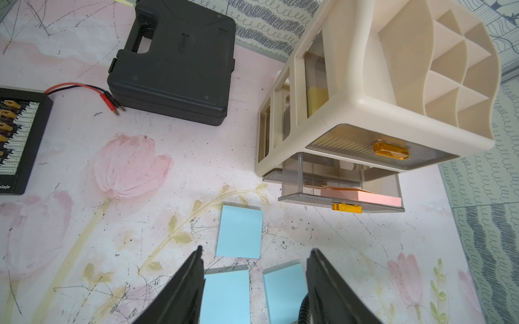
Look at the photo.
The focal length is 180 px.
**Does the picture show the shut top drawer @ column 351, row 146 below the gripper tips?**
No.

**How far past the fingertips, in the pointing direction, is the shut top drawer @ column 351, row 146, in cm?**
13.3 cm.

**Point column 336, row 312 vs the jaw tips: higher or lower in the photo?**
Lower.

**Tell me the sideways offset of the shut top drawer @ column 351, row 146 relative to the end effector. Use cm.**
Right 11.1 cm.

